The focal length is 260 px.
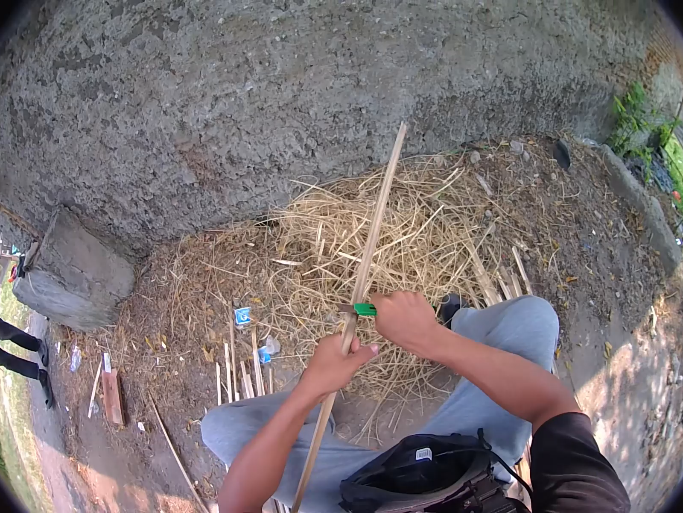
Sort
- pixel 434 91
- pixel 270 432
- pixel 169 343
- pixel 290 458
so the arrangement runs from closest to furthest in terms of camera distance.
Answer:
pixel 270 432 < pixel 290 458 < pixel 434 91 < pixel 169 343

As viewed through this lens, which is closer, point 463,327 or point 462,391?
point 462,391

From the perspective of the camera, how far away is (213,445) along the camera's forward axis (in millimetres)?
310

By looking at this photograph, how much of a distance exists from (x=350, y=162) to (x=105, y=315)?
53.90 inches

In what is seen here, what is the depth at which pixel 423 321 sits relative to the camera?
0.37m

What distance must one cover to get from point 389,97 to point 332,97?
0.667ft

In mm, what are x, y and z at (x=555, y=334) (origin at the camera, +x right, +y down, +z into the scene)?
(357, 129, 318)

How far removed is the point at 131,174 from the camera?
68.2 cm

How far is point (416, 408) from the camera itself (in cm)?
68.5

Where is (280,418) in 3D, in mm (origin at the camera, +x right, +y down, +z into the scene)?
(-82, 218, 301)

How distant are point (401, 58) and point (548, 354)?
86.9cm

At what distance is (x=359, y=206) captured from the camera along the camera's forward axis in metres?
0.91

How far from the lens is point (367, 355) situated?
1.205 feet

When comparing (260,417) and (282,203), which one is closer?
(260,417)

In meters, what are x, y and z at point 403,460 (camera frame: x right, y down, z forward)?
(0.091, 0.301, 0.297)

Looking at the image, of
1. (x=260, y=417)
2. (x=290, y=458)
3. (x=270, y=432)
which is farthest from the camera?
(x=260, y=417)

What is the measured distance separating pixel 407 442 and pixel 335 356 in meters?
0.18

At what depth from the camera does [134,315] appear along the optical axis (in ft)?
2.97

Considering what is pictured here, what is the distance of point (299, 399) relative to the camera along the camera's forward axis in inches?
12.30

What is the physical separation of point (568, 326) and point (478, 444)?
76.4 centimetres

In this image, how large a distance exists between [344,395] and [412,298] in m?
0.53

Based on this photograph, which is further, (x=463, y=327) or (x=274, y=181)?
(x=274, y=181)

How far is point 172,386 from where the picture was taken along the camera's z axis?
2.684 ft
